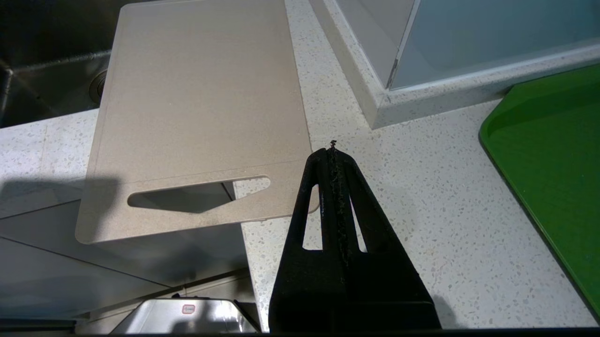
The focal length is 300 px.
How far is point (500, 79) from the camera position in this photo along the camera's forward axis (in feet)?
1.097

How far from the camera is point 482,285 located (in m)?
0.271

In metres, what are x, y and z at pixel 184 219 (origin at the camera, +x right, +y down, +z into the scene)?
(-0.125, 0.051, 0.319)

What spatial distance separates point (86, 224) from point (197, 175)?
0.122m

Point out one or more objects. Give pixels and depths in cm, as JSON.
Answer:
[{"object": "cutting board", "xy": [197, 108], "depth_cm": 36.8}, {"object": "green tray", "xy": [553, 154], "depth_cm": 33.4}]

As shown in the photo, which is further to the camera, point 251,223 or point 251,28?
point 251,28

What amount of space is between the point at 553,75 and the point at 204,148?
0.413 meters

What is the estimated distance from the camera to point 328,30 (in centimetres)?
40.4

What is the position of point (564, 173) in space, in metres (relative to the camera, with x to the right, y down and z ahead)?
(0.282, 0.002, 0.323)

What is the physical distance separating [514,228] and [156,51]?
1.576 ft

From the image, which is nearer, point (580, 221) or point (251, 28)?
point (580, 221)

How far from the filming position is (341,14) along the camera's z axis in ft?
1.230

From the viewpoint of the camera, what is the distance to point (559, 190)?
0.314 m

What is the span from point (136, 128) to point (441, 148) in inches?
13.99

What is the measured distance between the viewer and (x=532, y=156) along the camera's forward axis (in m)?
0.334

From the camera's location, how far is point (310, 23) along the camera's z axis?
43.8cm

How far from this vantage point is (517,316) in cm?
25.8
